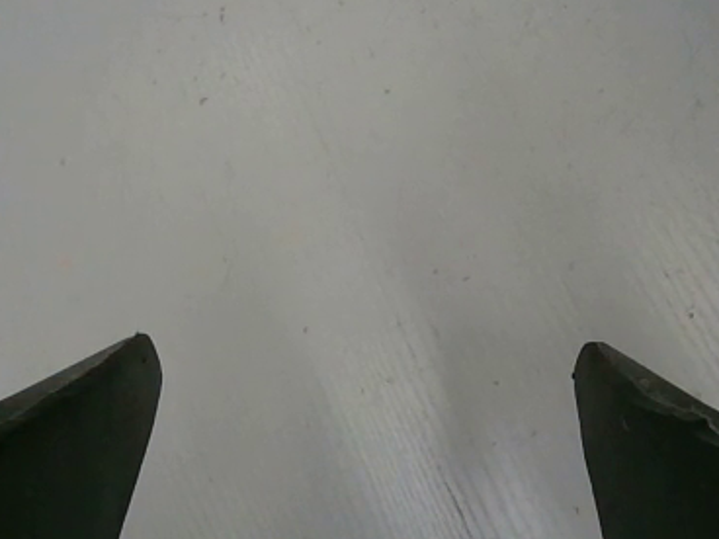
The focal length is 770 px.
**Question:** What distance is point (385, 510) from the camera at?
**Answer:** Point (385, 510) sits about 24.8 cm away.

**Question:** What distance is point (678, 290) from the camera at?
**Answer:** Point (678, 290) sits about 22.4 cm away.

**Question:** What distance is point (495, 219) from the camera at?
**Answer:** Point (495, 219) sits about 24.6 cm away.

**Question:** What distance is point (665, 53) from the camera at?
**Answer:** Point (665, 53) sits about 23.2 cm away.

**Question:** What distance is point (251, 407) from the camera at?
**Answer:** Point (251, 407) sits about 26.9 cm away.

